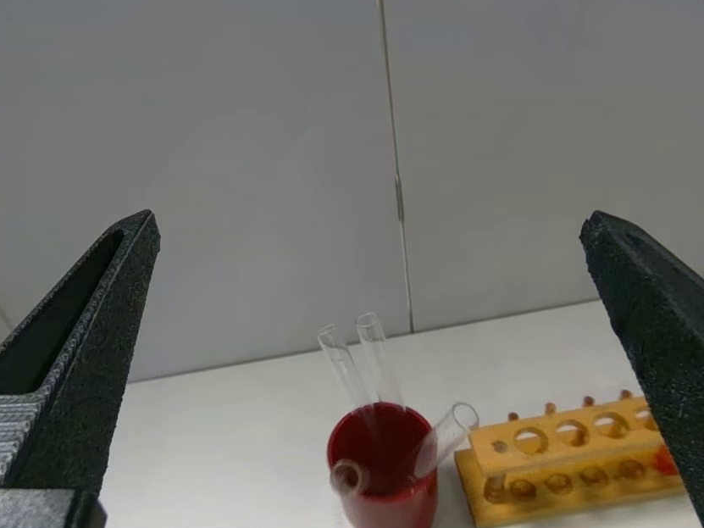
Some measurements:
**Question:** Point (x=198, y=350) and point (x=91, y=63): which one is nearer to the camera?
1: point (x=91, y=63)
2: point (x=198, y=350)
**Answer:** 1

**Question:** Where along the depth axis is point (x=247, y=106), counting from the camera?
1: 428 millimetres
2: 937 millimetres
**Answer:** 1

**Question:** I'd like to know the distance between point (x=650, y=47) and point (x=198, y=350).
1: 902 millimetres
2: 2821 millimetres
3: 510 millimetres
4: 1595 millimetres
**Answer:** 3

**Question:** Report the depth value at point (x=137, y=239).
1: 347 millimetres
2: 619 millimetres
3: 109 millimetres
4: 195 millimetres
**Answer:** 3

**Question:** From where the camera stands, is point (x=24, y=274) or point (x=698, y=334) closer?
1: point (x=24, y=274)
2: point (x=698, y=334)
**Answer:** 2

**Question:** For this image, determine the depth of point (x=650, y=47).
1: 438 millimetres
2: 214 millimetres
**Answer:** 1

